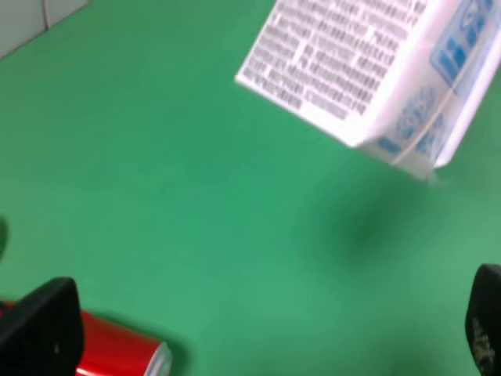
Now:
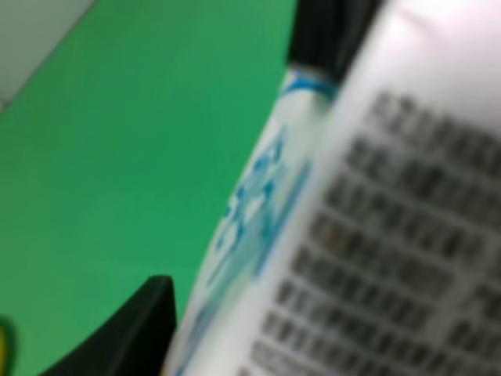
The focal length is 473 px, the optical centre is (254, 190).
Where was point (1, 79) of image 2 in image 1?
out of view
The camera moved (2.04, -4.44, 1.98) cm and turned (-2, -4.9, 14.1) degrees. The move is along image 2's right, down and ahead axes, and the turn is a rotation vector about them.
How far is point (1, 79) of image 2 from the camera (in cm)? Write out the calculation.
Match in image 1: out of view, so can't triangulate
Depth ≈ 33.6 cm
